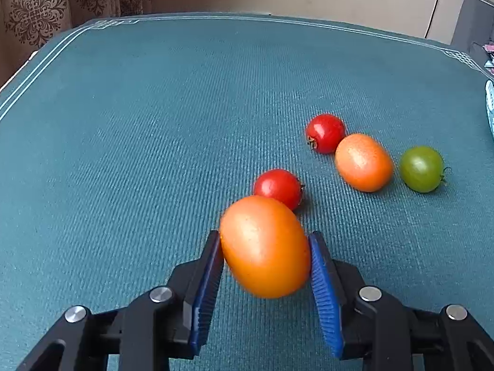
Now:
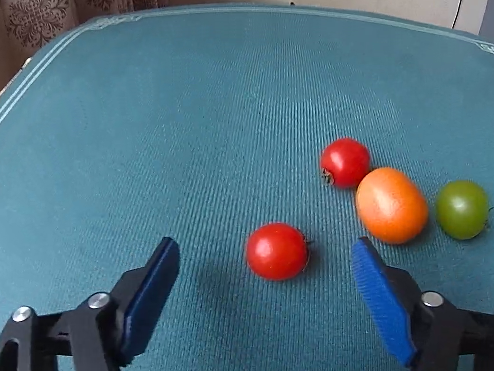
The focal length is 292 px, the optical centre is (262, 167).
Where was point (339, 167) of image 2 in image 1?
[321, 134]
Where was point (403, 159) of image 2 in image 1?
[372, 136]
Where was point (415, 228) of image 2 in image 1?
[382, 180]
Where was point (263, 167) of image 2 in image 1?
[259, 138]
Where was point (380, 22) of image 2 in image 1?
[354, 30]
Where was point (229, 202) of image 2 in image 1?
[234, 162]
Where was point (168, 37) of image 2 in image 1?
[167, 38]
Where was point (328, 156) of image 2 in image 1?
[312, 126]
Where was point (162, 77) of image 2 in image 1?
[167, 70]
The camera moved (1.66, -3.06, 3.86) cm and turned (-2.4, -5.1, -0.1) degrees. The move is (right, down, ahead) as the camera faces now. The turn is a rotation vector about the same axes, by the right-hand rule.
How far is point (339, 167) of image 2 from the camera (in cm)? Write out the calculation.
Same point in image 1: (321, 134)
Lens distortion: small
With the camera's turn undone = (321, 134) rotated by (2.4, 5.1, 0.1) degrees = (349, 121)
Shift in y = 121 − 167 = -46 px
Pixels from centre = 121 − 167 = -46 px
Depth = (focal length × move down − pixels from centre × move ahead) ÷ shift = (292 × (-3.06) − (-46) × 3.86) ÷ (-46) = (-893.52 − (-177.56)) ÷ (-46) = -715.96 ÷ (-46) = 15.6 cm
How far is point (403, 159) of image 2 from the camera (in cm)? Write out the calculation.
Same point in image 1: (372, 136)
Lens distortion: too large to triangulate
Estimated depth ≈ 18.7 cm
